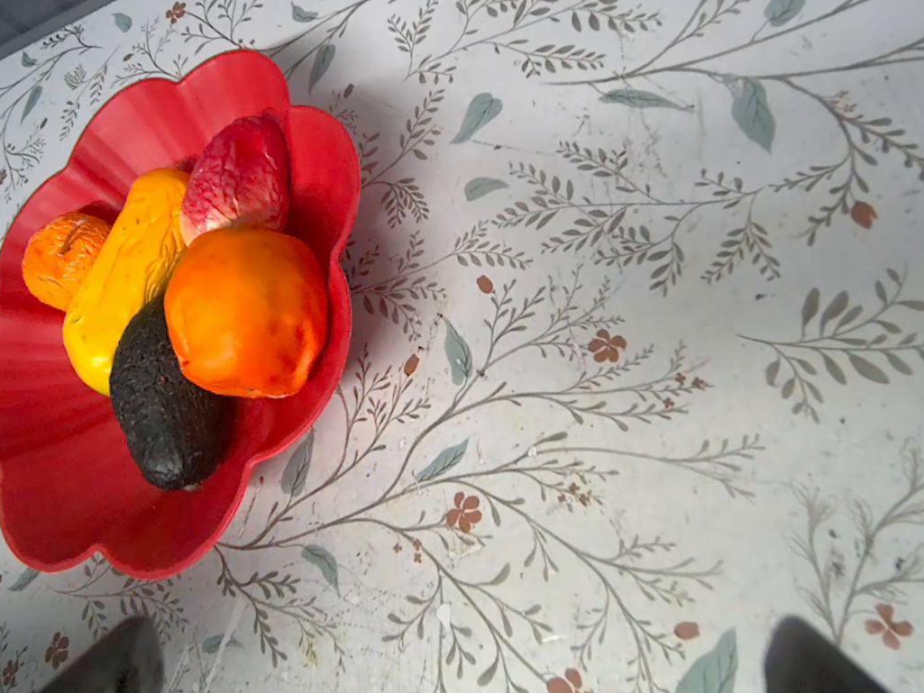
> 5 inches forward along the gripper axis — would that still leave it short of the fruit bowl at [78, 506]? Answer yes or no.
yes
> The avocado at [175, 419] is to the right of the end effector, true? Answer yes or no.
no
> Camera view: the fruit bowl at [78, 506] left or right of the gripper?
left
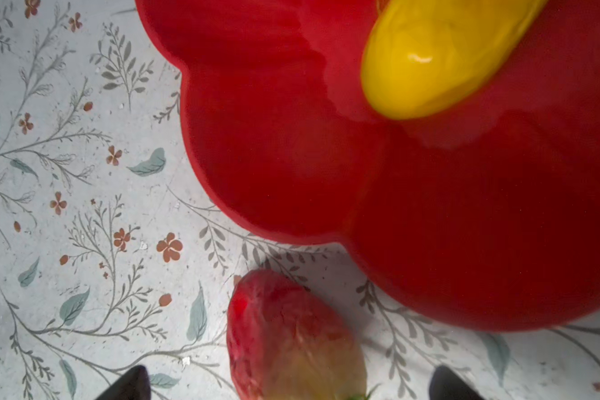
> 2 inches forward along the gripper axis — would that still leave it short of the bowl at [506, 208]? Answer yes or no.
no
> The bowl at [506, 208] is to the right of the end effector, true? Answer yes or no.
yes
